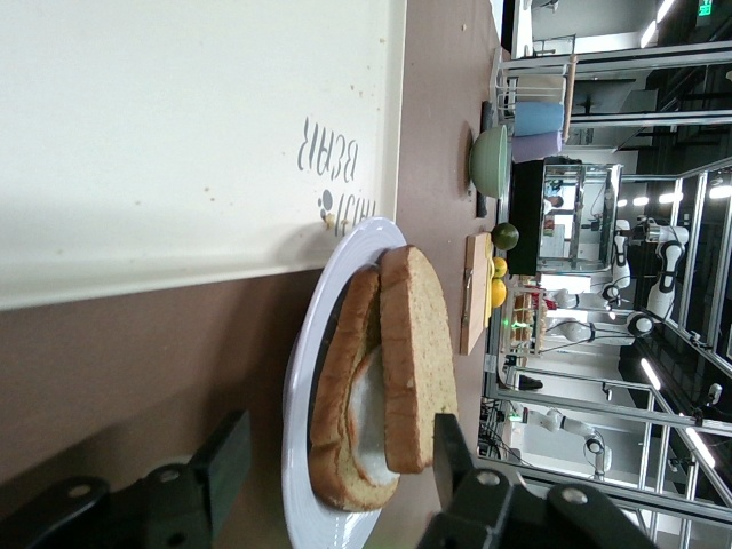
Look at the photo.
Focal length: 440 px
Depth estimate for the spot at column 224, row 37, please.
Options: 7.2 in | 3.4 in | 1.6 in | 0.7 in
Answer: 7.2 in
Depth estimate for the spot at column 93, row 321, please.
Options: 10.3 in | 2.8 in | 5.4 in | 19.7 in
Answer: 5.4 in
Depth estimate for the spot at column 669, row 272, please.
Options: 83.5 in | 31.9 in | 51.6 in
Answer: 83.5 in
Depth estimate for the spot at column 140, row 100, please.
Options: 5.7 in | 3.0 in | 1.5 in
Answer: 5.7 in
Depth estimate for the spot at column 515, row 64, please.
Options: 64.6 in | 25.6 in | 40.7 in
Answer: 40.7 in
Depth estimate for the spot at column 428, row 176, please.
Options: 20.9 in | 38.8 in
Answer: 20.9 in
